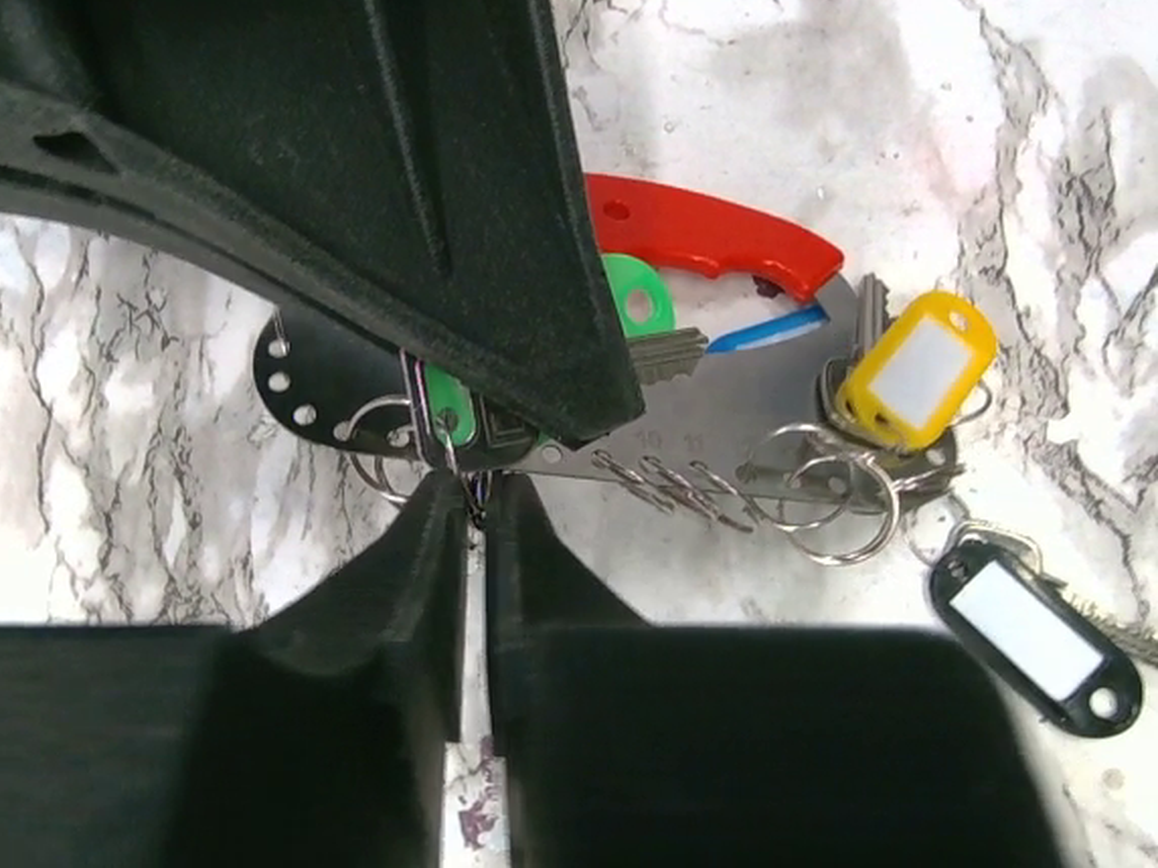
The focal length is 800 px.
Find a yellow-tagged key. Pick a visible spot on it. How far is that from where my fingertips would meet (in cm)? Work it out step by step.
Where the fingertips would meet: at (480, 493), depth ≈ 14.9 cm
Yellow-tagged key: at (922, 371), depth ≈ 17.0 cm
Forward = object depth - fingertip depth = 17.0 - 14.9 = 2.1 cm
Right of the fingertips ≈ 9.4 cm
Down from the fingertips ≈ -2.3 cm
Straight-line distance = √(forward² + right² + down²) = √(2.1² + 9.4² + (-2.3)²) = 9.9 cm
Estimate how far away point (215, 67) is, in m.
0.10
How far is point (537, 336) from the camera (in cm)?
11.4
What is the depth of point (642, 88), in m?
0.23
